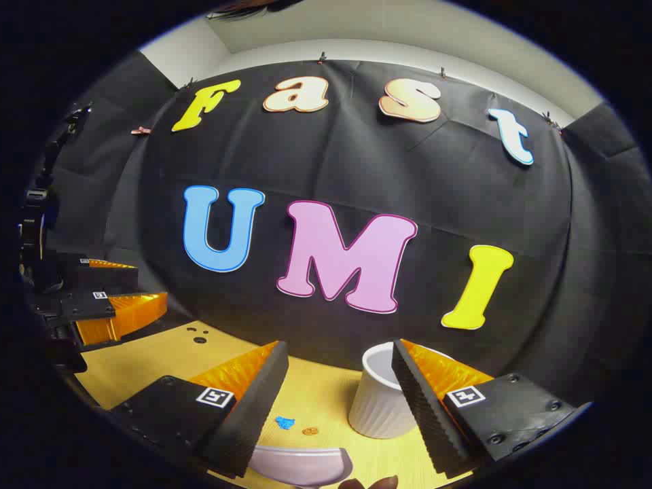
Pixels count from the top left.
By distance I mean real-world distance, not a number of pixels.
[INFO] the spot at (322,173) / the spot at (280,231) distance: 21.4 centimetres.
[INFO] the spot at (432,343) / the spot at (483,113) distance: 89.0 centimetres.
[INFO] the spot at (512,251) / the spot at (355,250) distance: 48.6 centimetres.
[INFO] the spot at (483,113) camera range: 44.7 centimetres.
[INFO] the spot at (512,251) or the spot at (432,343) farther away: The spot at (432,343).
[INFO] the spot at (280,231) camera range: 60.0 centimetres.
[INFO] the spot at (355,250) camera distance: 56.3 centimetres.
